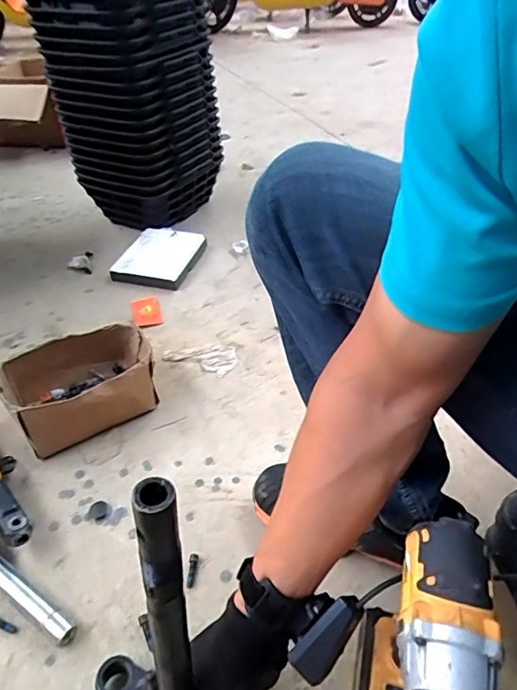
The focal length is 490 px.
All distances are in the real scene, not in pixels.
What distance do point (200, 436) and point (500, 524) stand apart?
41.4cm

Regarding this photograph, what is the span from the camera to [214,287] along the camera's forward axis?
1.026 metres

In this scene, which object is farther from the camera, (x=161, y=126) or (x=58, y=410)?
(x=161, y=126)

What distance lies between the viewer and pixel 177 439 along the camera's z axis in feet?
2.413

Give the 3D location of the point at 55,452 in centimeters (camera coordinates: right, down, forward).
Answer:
(-29.8, 15.7, 71.9)

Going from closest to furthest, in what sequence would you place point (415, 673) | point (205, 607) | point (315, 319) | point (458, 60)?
point (458, 60) → point (415, 673) → point (315, 319) → point (205, 607)

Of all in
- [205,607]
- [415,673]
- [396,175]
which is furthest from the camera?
[205,607]

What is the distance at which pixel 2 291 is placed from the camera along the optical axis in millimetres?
1048

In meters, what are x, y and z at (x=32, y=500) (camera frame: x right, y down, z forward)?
(-0.307, 0.211, 0.668)

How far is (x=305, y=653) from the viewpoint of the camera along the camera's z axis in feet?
1.308

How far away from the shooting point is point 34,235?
123.6 centimetres

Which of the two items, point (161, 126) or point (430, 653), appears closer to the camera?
point (430, 653)

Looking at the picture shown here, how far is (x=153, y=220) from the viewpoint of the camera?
1.185 m

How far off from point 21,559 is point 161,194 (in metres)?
0.808

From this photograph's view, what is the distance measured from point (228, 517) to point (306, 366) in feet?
0.897

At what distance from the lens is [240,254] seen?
111.7 cm

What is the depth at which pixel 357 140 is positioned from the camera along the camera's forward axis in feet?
5.503

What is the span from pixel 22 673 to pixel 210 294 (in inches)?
26.84

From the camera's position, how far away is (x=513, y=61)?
0.183 meters

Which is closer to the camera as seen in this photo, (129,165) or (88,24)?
(88,24)

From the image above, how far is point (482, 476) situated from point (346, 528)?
379 mm

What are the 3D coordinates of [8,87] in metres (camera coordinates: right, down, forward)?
(-0.825, -0.849, 1.592)

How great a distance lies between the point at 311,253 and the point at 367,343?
8.4cm
